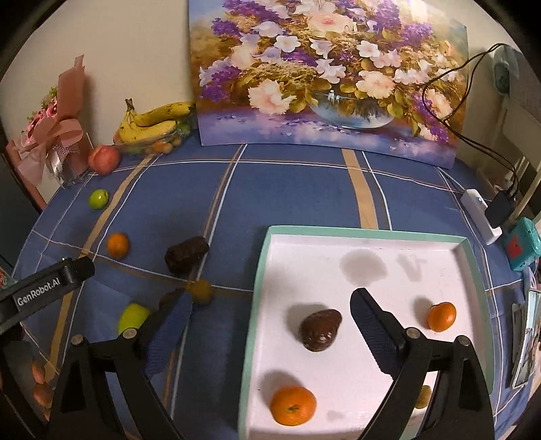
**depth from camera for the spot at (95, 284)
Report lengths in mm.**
214 mm.

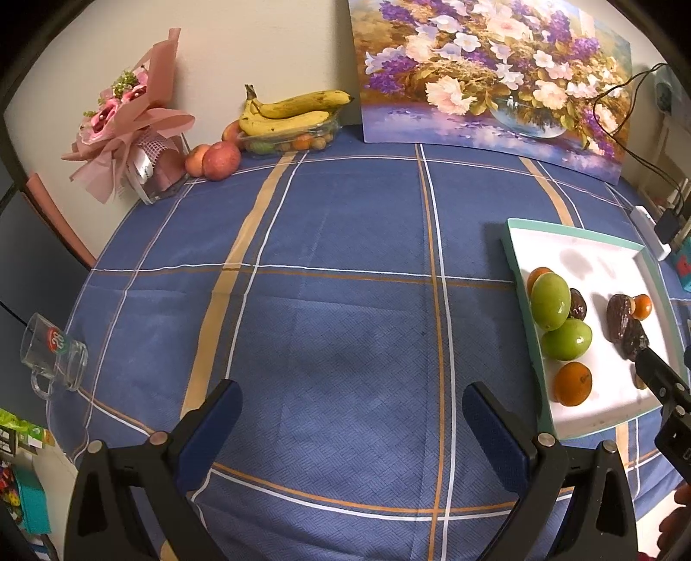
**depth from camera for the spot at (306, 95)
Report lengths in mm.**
355 mm.

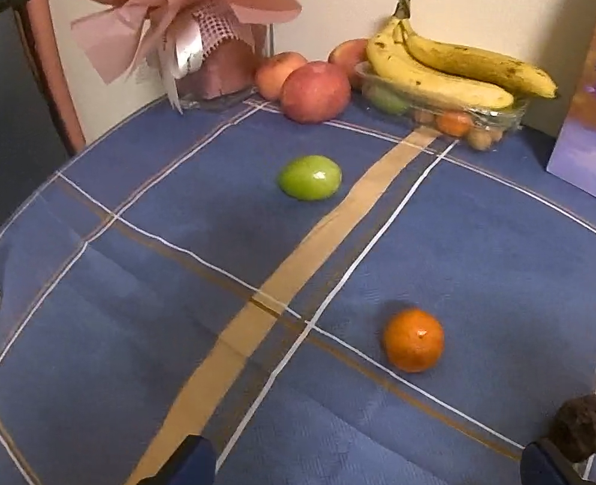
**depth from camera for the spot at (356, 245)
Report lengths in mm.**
265 mm.

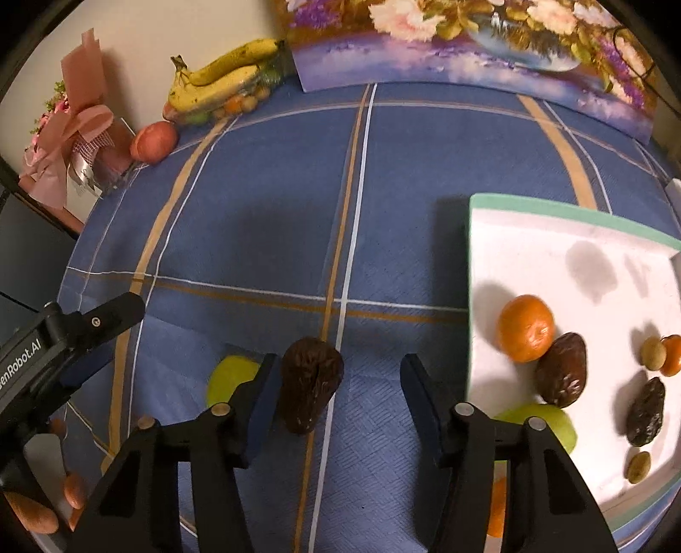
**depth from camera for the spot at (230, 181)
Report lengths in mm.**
235 mm.

